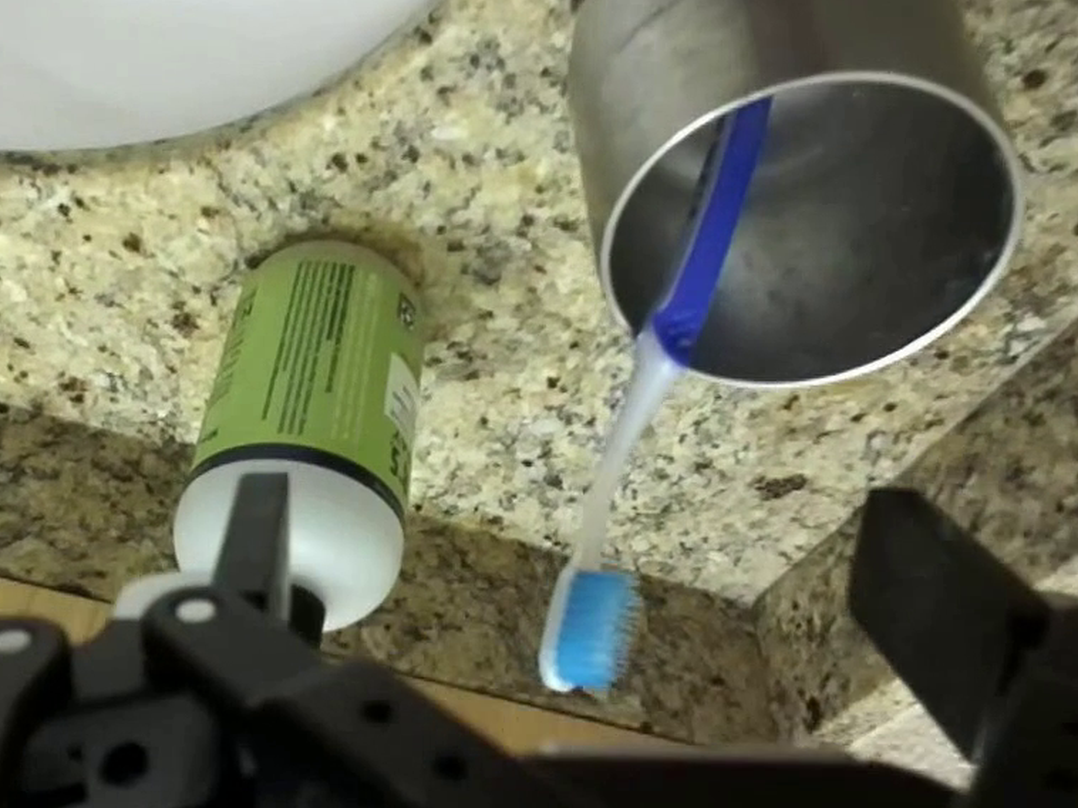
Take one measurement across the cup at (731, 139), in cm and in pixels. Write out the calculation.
True span ≈ 7.7 cm
Opposite edges: (581, 169), (988, 89)
Apparent span = sqrt((988 - 581)^2 + (169 - 89)^2) = 415 px
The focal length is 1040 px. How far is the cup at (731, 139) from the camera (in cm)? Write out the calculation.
Depth = focal length * true span / apparent span = 1040 * 7.7 / 415 = 19.3 cm
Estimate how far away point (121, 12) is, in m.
0.328
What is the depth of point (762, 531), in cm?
45.4
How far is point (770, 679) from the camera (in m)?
0.463
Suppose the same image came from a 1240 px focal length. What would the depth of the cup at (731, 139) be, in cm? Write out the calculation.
Depth = focal length * true span / apparent span = 1240 * 7.7 / 415 = 23.0 cm
